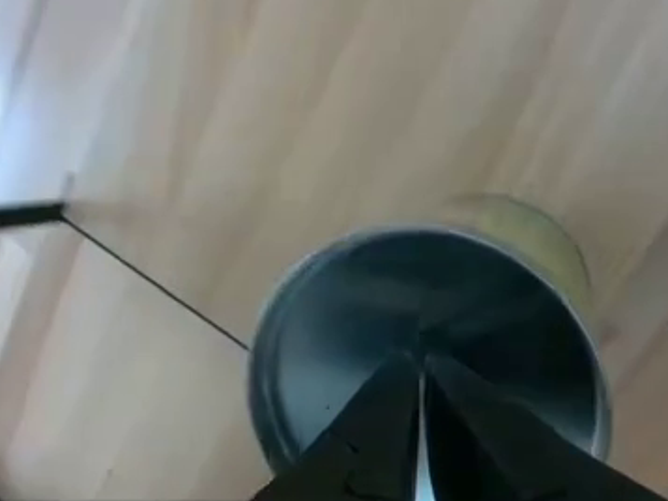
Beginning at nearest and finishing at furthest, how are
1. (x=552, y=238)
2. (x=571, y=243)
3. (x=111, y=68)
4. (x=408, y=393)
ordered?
(x=408, y=393) → (x=552, y=238) → (x=571, y=243) → (x=111, y=68)

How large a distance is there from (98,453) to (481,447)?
31.0 cm

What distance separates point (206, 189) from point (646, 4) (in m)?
0.159

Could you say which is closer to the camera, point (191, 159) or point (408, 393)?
point (408, 393)

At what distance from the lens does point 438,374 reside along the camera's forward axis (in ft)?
0.303

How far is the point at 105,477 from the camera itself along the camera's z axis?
0.329 metres

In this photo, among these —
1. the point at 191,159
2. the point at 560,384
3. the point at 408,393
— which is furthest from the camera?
the point at 191,159

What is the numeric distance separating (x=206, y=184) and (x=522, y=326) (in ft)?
0.508

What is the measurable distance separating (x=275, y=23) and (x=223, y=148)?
48 millimetres

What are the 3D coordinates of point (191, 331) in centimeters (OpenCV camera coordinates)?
(-6.8, 4.0, 29.6)

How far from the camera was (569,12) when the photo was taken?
0.591 feet

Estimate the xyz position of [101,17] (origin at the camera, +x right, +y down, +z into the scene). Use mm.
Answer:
(-107, -108, 289)

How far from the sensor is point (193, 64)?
0.228 meters

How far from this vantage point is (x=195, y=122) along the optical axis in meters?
0.231

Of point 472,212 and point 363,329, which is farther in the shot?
point 472,212

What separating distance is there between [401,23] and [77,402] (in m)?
0.257

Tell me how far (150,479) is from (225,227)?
165 millimetres

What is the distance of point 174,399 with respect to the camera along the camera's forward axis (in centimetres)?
30.5

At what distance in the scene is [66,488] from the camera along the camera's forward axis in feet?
1.116

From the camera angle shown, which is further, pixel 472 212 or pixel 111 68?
pixel 111 68

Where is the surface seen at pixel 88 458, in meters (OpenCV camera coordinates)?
(-0.133, 0.114, 0.331)

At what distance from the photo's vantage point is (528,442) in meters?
0.069

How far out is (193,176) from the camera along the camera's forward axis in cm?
23.5
